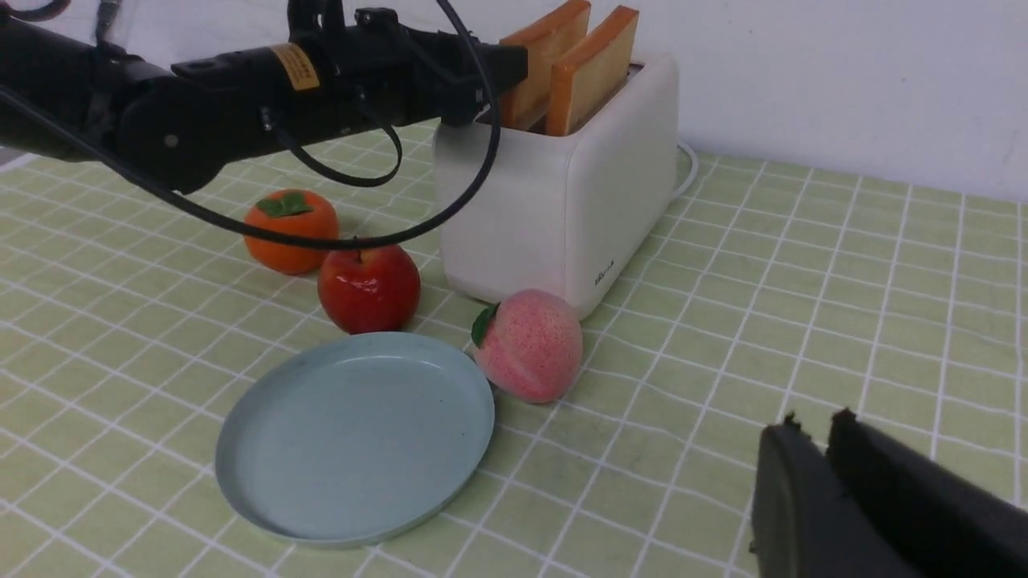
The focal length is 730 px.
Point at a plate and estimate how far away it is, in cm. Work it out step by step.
Location: (355, 438)
Edges: (226, 497), (488, 384)
Size in the image = sqrt((488 - 226)**2 + (497 - 384)**2) = 285 px
Physical size ~ 18.4 cm
Depth = focal length * physical size / size in the image = 730 * 18.4 / 285 = 47.1 cm
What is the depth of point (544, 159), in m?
0.480
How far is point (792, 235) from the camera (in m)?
0.674
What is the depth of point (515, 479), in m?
0.477
